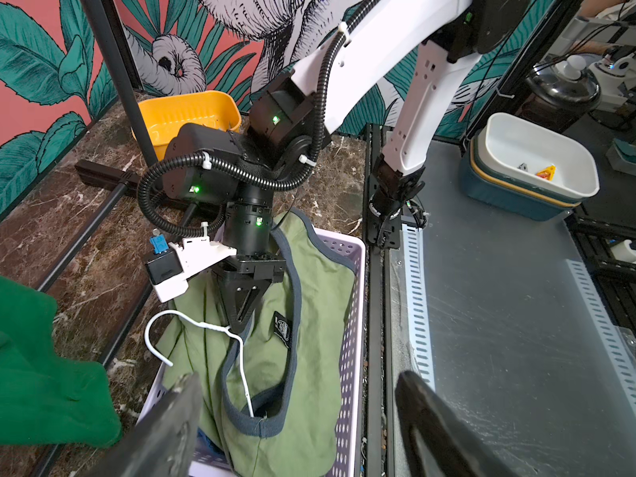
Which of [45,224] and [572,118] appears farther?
[572,118]

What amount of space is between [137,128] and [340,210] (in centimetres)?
42.0

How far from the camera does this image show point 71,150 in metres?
0.577

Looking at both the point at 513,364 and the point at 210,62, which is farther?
the point at 210,62

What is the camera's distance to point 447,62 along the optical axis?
0.335 metres

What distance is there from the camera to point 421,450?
0.275 ft

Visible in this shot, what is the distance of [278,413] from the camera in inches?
11.79

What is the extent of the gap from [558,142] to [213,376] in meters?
0.869

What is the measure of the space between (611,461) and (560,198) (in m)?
0.441

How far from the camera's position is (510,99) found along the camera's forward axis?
2.365ft

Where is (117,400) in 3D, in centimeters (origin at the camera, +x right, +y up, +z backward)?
(-29.0, -21.8, -36.8)

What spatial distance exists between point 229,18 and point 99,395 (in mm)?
770

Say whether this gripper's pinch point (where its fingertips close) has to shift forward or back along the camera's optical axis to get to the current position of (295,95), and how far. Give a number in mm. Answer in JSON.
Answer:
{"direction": "forward", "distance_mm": 169}

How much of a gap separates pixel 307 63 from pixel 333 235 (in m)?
0.275

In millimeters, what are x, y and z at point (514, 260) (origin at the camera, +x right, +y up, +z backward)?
(426, -44, -625)

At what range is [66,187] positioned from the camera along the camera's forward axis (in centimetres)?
52.7

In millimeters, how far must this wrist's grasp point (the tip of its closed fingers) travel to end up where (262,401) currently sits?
268

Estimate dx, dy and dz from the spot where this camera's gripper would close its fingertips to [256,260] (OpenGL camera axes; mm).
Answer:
(-62, 25, -201)

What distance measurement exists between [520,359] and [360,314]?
32.0cm

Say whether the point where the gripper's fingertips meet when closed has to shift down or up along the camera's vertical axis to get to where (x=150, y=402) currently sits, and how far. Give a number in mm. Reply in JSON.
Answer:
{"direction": "down", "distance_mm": 136}

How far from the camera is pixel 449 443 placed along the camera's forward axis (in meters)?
0.068

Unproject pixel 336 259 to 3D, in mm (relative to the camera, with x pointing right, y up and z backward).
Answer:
(29, -32, -451)

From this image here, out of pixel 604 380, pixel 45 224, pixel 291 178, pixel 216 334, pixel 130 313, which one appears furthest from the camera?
pixel 604 380

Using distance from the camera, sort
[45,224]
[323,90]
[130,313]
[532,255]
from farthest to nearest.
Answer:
1. [532,255]
2. [45,224]
3. [130,313]
4. [323,90]

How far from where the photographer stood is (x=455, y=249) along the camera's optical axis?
0.615 m

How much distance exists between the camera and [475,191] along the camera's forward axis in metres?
0.686

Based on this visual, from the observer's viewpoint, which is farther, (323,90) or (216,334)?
(216,334)
